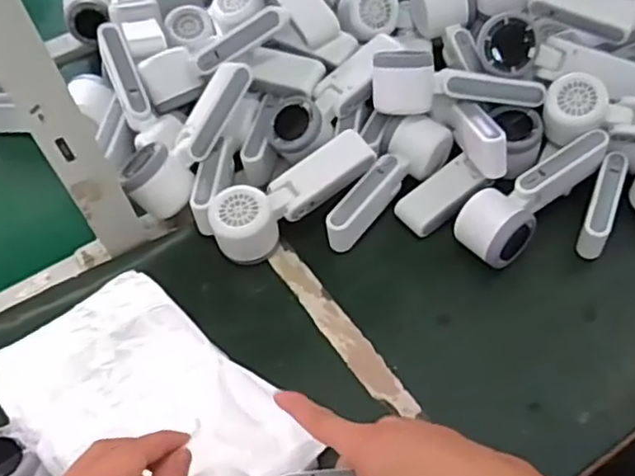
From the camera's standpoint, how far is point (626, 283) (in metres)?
0.579

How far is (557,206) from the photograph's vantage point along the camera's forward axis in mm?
638

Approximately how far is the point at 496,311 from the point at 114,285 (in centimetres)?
33.4

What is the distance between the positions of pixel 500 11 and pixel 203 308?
0.424 metres

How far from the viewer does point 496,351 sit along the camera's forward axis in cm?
55.0

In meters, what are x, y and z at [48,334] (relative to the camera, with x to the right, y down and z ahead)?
(-0.209, 0.080, 0.525)

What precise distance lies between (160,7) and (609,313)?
62.3 centimetres

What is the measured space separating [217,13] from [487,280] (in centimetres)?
41.1

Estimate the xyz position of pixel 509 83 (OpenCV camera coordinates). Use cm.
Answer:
(19.1, -14.7, 64.5)

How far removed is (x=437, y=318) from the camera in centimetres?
57.6

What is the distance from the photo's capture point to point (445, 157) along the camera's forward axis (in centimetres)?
66.9

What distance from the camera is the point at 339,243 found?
2.061ft

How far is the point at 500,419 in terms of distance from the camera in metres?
0.508

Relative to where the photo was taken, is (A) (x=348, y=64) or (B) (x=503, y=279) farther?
(A) (x=348, y=64)

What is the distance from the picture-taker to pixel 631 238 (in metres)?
0.607

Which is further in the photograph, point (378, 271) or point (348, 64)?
point (348, 64)

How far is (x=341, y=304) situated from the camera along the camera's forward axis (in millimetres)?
594

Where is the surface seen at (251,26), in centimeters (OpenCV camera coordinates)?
(-6.1, -20.3, 68.2)

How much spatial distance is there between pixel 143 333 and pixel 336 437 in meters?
0.206

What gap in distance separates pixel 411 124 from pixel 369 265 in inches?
6.02
